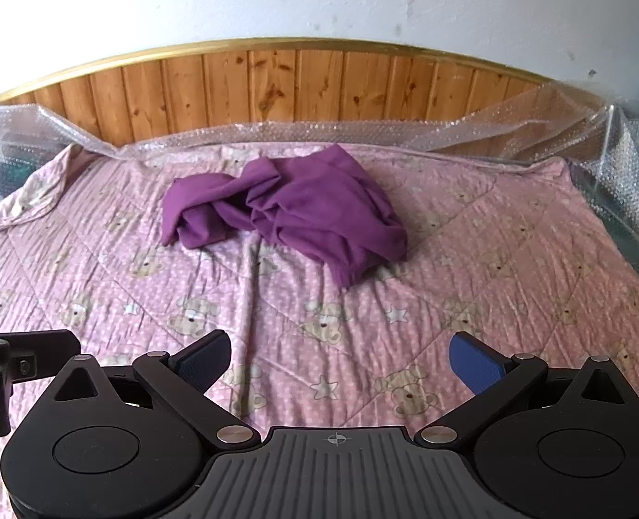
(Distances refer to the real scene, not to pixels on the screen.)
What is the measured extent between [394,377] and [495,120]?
0.576 metres

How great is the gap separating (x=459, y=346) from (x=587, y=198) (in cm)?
74.6

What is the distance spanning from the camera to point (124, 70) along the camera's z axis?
0.535m

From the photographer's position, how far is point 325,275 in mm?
423

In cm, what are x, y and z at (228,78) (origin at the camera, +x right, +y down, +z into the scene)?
(-17.8, -34.5, 57.7)

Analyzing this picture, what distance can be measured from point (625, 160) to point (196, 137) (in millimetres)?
977

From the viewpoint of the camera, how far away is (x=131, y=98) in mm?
578

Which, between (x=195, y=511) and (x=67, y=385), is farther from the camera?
(x=67, y=385)

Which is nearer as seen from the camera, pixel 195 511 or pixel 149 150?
pixel 195 511

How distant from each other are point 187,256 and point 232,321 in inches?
5.27

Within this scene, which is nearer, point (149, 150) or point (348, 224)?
point (348, 224)

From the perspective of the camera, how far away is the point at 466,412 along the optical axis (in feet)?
0.211

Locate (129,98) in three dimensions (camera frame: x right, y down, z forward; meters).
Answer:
(-0.397, -0.333, 0.576)

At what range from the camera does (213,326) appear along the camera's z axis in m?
0.364

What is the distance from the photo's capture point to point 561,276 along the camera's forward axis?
423 millimetres

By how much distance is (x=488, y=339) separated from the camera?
0.351m

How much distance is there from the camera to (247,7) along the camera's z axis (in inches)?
19.29

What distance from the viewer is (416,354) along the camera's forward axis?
13.49 inches

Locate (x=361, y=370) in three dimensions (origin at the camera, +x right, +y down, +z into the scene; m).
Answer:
(0.041, 0.111, 0.331)

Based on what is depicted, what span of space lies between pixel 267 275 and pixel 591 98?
80.0 centimetres

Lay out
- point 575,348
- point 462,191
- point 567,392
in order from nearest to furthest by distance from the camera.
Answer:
point 567,392
point 575,348
point 462,191

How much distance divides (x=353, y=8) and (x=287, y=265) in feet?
1.555

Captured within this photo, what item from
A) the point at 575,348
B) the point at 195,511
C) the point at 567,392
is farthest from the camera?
the point at 575,348
